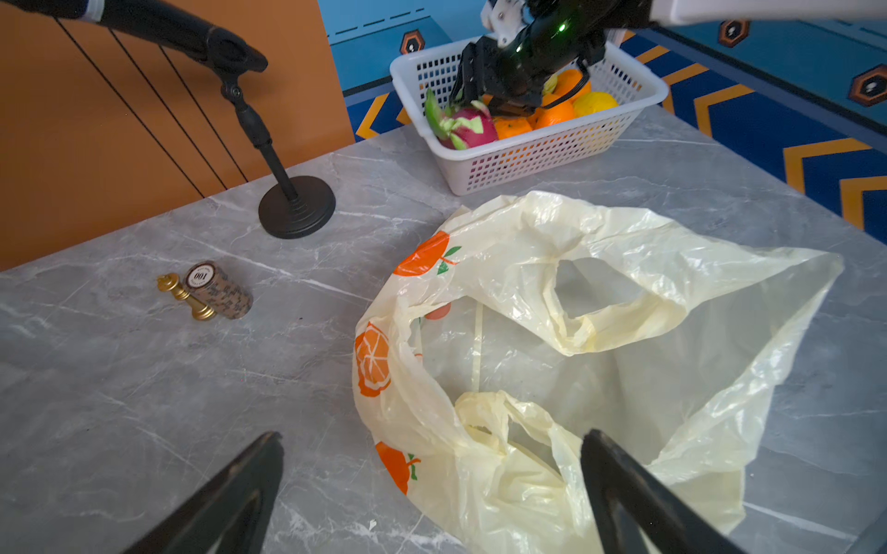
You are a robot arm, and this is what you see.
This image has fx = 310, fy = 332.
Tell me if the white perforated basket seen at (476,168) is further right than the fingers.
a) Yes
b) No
a
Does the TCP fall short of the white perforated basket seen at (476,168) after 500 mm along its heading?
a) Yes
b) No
b
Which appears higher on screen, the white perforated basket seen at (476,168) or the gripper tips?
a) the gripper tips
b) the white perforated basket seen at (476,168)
b
